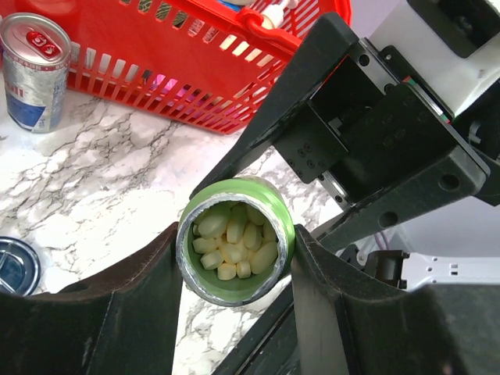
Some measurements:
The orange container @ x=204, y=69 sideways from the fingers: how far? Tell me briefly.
For the orange container: 4.7cm left.
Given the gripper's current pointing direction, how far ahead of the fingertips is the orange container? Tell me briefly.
It's 24.3cm.
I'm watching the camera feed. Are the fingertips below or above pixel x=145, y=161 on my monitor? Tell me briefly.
In the photo, the fingertips are below pixel x=145, y=161.
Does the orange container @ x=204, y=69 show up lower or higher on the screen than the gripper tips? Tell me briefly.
The orange container @ x=204, y=69 is higher in the frame.
